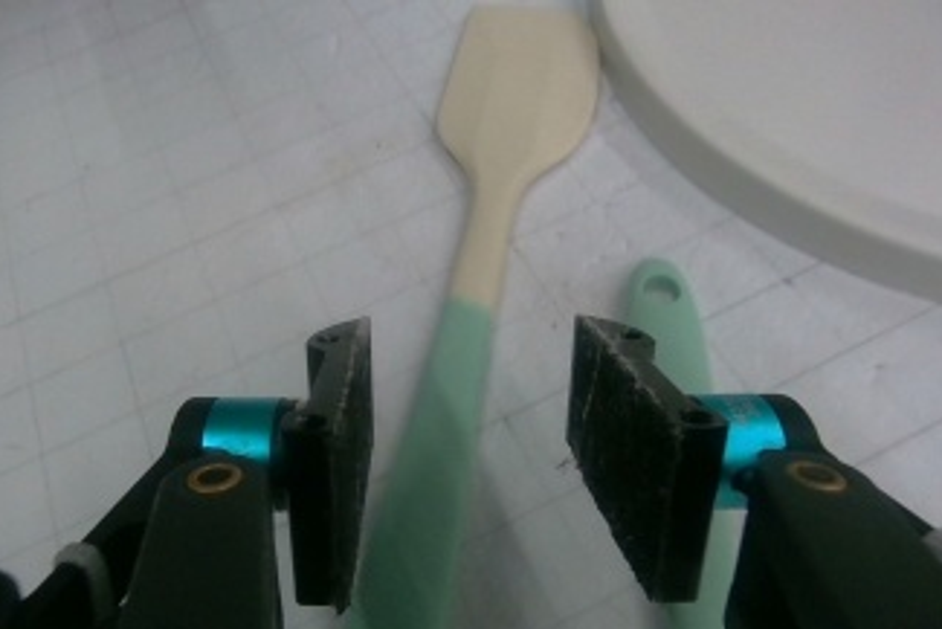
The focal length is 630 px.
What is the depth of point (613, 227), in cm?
15.0
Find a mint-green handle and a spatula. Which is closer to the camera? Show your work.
Mint-green handle: at (398, 621), depth ~ 11.6 cm
Spatula: at (517, 108), depth ~ 16.8 cm
Compare the depths: 11.6 < 16.8
Closer: mint-green handle
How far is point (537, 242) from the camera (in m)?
0.151
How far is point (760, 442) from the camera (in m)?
0.071
